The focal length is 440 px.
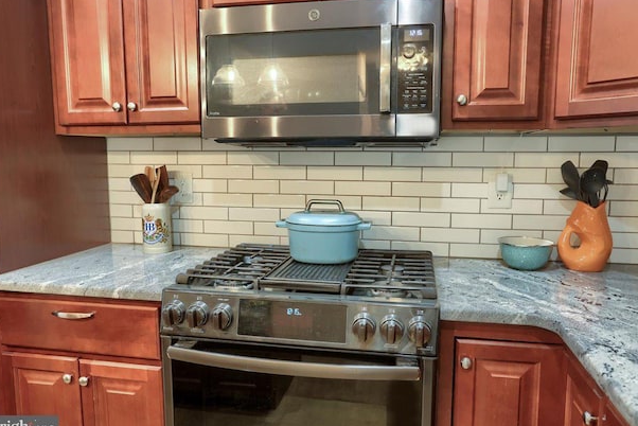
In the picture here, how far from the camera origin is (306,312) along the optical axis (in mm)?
1203

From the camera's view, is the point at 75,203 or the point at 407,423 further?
the point at 75,203

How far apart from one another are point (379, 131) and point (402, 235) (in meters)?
0.55

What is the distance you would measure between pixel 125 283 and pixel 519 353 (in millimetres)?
1183

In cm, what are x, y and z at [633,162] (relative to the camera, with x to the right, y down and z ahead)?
(115, -18, 158)

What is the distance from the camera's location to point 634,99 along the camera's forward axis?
118 cm

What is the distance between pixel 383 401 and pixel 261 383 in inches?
13.7

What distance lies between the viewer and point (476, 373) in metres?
1.19

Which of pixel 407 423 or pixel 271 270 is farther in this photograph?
pixel 271 270

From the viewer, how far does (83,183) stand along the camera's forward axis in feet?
6.19

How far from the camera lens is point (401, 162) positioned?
5.78ft

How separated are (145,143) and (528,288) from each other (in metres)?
1.66

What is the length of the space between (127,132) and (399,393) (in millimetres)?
1352

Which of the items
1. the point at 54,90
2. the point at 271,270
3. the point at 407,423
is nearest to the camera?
the point at 407,423

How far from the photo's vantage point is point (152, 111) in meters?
1.63

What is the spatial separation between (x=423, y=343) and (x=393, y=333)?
81mm

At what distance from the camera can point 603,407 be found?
88 cm

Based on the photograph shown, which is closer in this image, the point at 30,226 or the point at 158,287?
the point at 158,287

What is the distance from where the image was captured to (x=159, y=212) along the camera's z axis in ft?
6.01

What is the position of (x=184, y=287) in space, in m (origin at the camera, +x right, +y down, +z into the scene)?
(-0.40, 0.22, 1.32)

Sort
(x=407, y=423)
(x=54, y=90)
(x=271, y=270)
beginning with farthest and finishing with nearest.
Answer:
(x=54, y=90) > (x=271, y=270) > (x=407, y=423)

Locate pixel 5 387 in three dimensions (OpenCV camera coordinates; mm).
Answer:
(-1058, 589, 1488)

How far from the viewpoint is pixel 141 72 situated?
161cm
